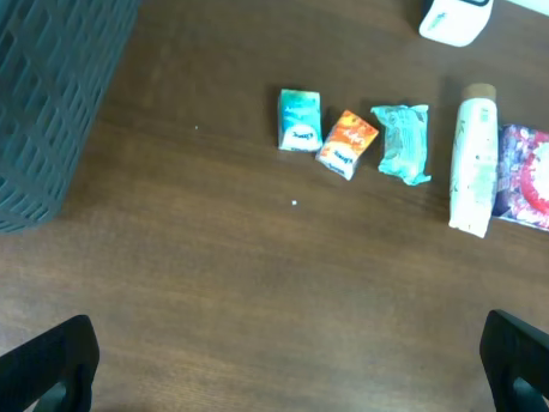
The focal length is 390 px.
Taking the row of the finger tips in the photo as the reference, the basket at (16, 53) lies above it.
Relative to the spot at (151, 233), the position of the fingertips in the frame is lower.
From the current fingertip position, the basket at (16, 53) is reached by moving 6.5 in to the left, 1.9 in up and 6.9 in forward.
